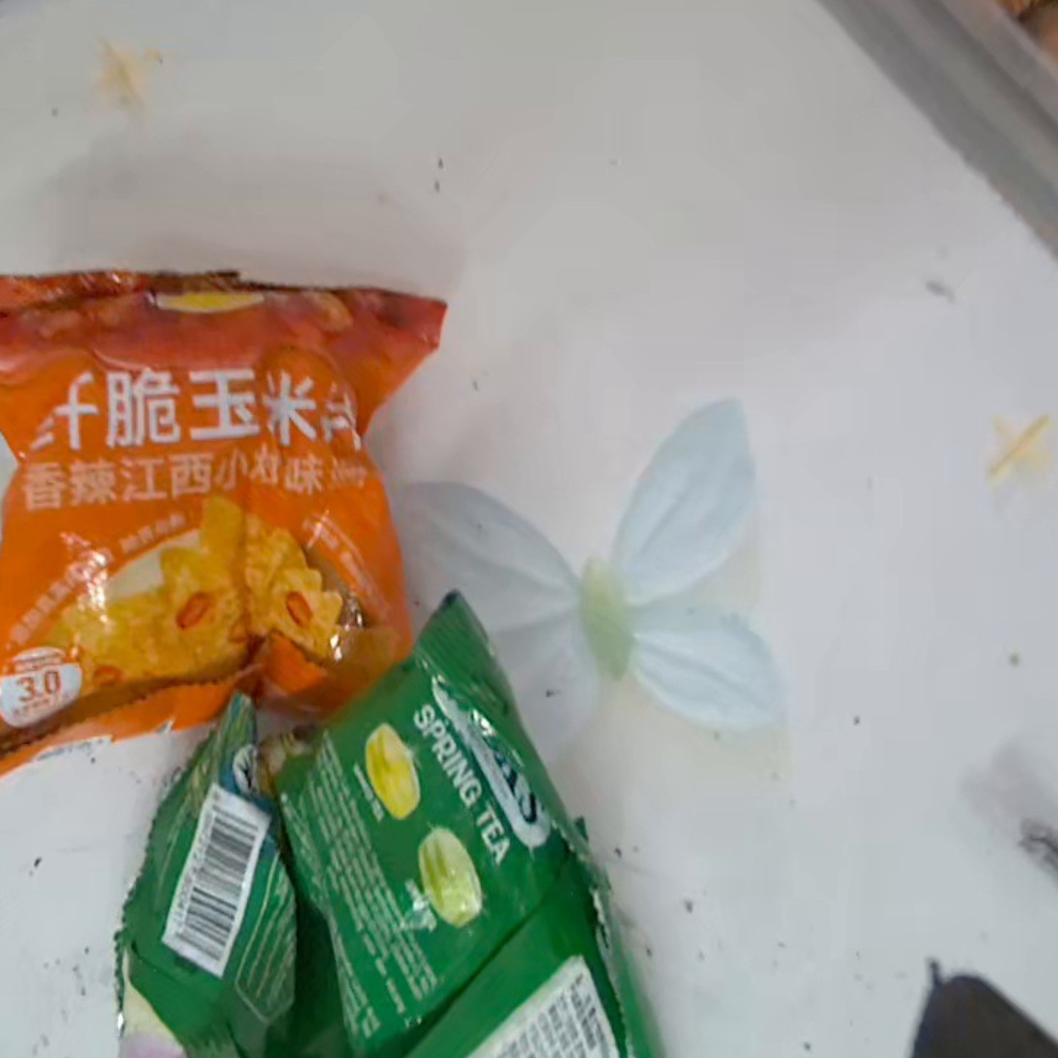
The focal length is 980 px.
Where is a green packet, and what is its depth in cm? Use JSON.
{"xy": [380, 997], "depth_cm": 19.2}
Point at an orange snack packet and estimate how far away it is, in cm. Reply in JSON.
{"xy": [195, 553], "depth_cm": 23.8}
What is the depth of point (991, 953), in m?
0.242
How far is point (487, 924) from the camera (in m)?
0.199
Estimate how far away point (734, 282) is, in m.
0.296
